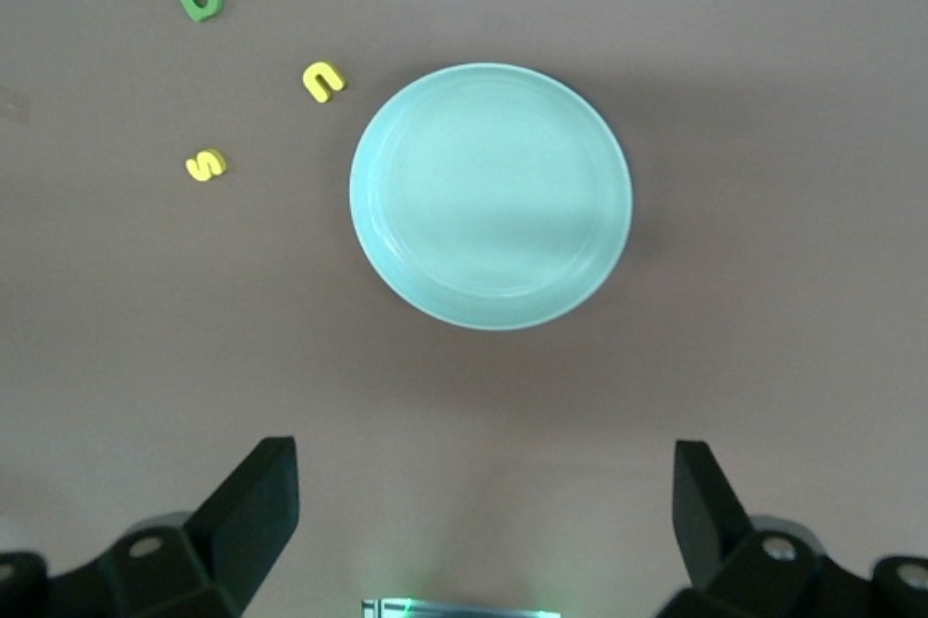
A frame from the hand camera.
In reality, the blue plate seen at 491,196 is 199mm wide.
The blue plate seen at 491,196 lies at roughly 470mm from the camera.
